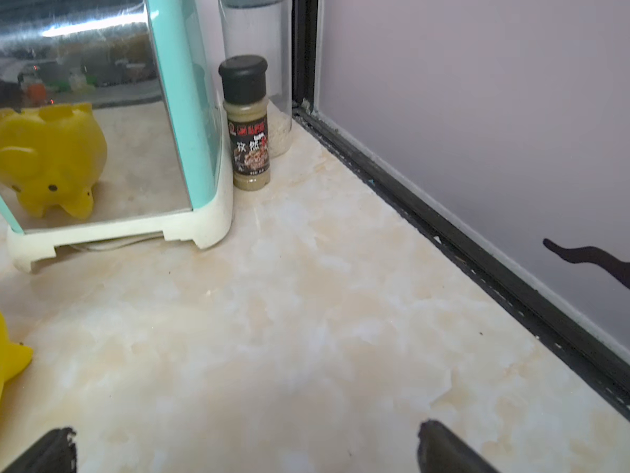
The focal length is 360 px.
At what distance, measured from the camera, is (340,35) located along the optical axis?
47.8 centimetres

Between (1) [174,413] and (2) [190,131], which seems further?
(2) [190,131]

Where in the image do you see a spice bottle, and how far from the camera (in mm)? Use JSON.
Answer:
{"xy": [246, 126], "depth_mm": 312}

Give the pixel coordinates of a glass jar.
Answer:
[253,20]

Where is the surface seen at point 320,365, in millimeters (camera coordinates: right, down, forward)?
(1, 75, 224)

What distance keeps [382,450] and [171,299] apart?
0.16 meters

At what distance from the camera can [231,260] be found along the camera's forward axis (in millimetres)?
281

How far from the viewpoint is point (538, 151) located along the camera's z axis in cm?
31.8

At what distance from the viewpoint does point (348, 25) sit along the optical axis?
457 mm

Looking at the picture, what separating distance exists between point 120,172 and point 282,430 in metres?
0.19

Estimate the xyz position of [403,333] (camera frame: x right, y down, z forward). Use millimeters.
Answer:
(54, 59, 244)

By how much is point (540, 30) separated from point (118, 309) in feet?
1.17

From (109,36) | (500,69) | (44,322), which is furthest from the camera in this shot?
(500,69)

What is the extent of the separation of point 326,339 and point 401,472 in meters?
0.08

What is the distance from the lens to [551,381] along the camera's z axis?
9.02 inches

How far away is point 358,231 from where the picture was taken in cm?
31.3

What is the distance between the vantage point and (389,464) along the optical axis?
0.19 m

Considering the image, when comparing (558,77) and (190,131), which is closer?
(190,131)

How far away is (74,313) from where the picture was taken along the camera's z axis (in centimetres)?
23.4
